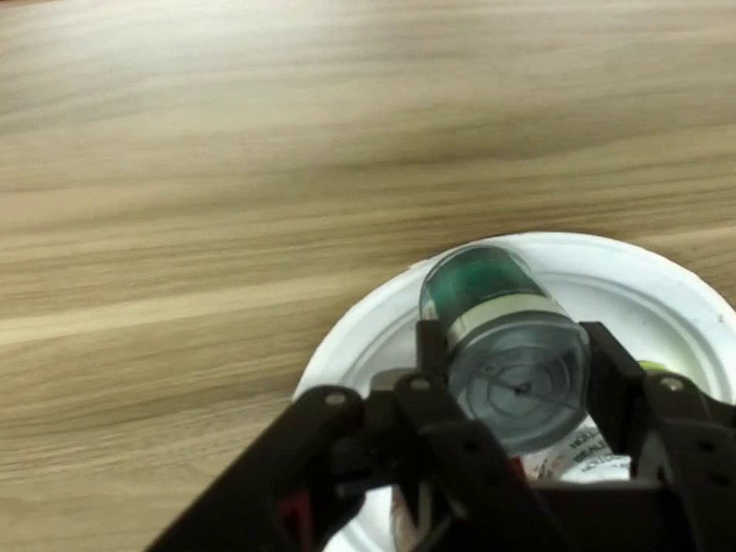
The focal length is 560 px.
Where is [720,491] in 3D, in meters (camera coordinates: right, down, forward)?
(0.053, 0.033, 0.082)

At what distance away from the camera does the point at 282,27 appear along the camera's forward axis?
0.21 metres

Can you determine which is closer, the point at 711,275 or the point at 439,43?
the point at 439,43

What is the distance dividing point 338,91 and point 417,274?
7.6 centimetres

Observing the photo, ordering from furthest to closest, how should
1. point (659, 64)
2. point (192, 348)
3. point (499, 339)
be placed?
1. point (192, 348)
2. point (659, 64)
3. point (499, 339)

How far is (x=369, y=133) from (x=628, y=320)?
133 mm

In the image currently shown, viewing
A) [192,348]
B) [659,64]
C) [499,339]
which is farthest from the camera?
[192,348]

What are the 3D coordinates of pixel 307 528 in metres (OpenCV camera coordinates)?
(-0.011, 0.046, 0.103)

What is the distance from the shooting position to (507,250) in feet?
0.68

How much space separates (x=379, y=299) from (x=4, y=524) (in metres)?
0.23

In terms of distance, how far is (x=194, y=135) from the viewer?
22.6 centimetres

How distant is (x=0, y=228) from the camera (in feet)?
0.79

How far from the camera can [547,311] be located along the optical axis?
144mm

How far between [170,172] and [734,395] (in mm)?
254

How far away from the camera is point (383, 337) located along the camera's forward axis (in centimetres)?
22.4

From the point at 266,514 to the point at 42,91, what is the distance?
0.661 ft

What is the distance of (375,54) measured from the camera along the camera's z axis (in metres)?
0.21

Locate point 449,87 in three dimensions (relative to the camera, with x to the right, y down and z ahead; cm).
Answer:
(3.2, -7.3, 21.6)

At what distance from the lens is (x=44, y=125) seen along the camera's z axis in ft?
0.74

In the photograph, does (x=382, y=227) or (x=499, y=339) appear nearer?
(x=499, y=339)

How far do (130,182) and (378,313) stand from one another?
112 millimetres

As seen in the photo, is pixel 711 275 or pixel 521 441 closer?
pixel 521 441

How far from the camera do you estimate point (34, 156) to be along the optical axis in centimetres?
23.0
